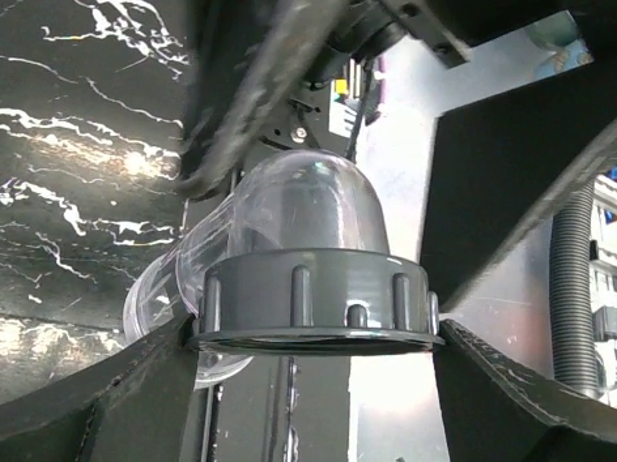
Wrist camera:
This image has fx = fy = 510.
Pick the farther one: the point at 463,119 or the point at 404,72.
The point at 404,72.
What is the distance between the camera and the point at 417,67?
24.0 inches.
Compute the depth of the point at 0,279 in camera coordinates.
12.7 inches.
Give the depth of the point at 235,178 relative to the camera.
17.1 inches.
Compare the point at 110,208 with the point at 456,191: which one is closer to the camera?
The point at 456,191.
